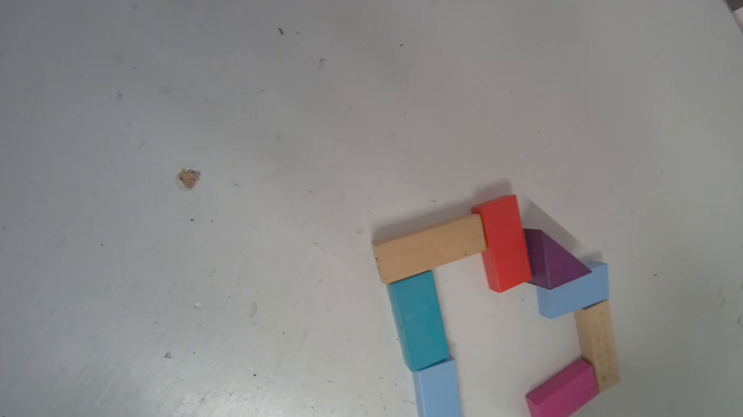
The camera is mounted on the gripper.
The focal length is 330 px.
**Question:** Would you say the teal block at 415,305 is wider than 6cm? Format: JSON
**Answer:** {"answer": false}

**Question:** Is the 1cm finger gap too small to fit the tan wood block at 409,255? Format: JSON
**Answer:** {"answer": true}

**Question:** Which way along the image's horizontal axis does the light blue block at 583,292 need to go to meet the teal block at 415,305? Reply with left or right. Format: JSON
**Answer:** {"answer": "left"}

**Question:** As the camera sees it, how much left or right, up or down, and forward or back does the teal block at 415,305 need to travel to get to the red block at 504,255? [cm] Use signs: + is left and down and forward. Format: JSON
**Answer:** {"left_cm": -7, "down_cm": -3, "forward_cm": 2}

